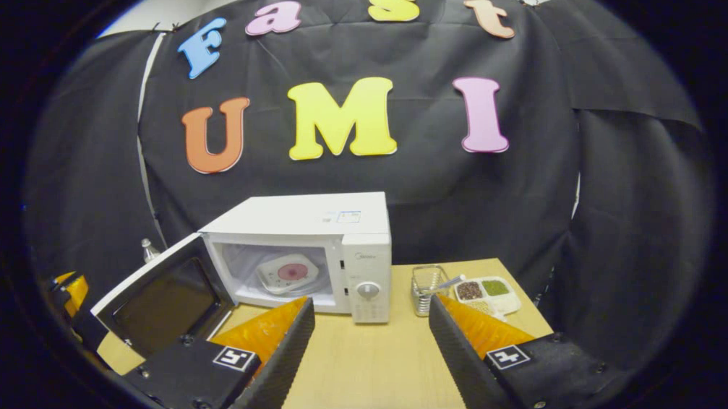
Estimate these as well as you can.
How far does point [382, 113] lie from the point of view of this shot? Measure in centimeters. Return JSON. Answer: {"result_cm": 68.5}
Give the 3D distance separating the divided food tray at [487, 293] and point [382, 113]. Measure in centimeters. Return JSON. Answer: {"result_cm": 66.2}
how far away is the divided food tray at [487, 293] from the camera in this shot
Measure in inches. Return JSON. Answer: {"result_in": 18.5}
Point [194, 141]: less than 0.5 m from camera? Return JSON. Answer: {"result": false}
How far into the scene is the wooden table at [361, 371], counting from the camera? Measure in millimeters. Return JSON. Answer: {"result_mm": 308}
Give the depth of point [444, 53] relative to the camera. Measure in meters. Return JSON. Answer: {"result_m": 0.589}
